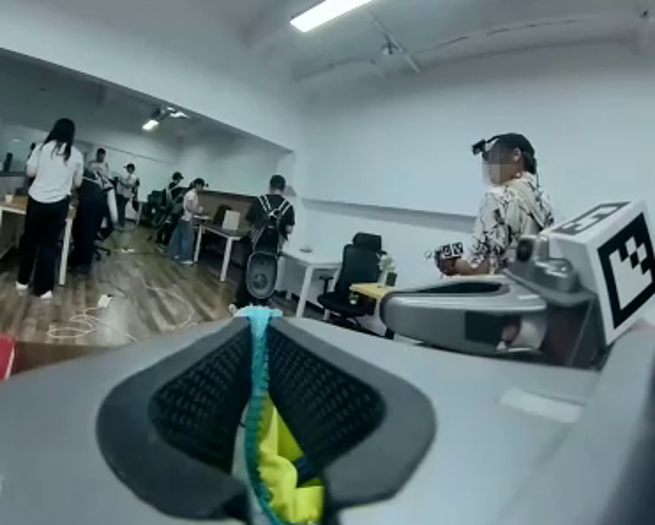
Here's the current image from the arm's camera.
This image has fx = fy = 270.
closest to cam between the spot at pixel column 502, row 129 and the spot at pixel column 325, row 156?
spot at pixel column 502, row 129
In this picture, how far from the camera is the spot at pixel column 147, row 34 (metres)? Number only.
1.64
Distance from camera to the spot at pixel column 212, row 276 minus distance to the spot at pixel column 440, row 119: what is it (metres)? Number only.
1.46
distance from camera to the spot at pixel column 353, row 105 (metres)? Number only.
3.04
For this image, determine the depth of the spot at pixel column 338, row 407. (in metres) Number only.
0.08
